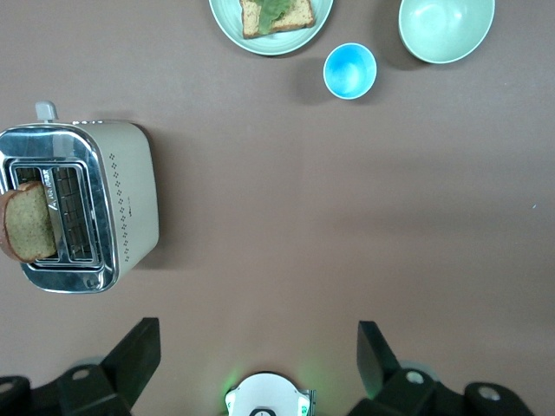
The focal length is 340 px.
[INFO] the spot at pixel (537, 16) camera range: 52.7 centimeters
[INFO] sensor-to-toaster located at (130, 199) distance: 52.5 centimeters
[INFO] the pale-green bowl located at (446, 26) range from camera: 52.4 centimeters
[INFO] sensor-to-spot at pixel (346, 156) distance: 60.3 centimeters
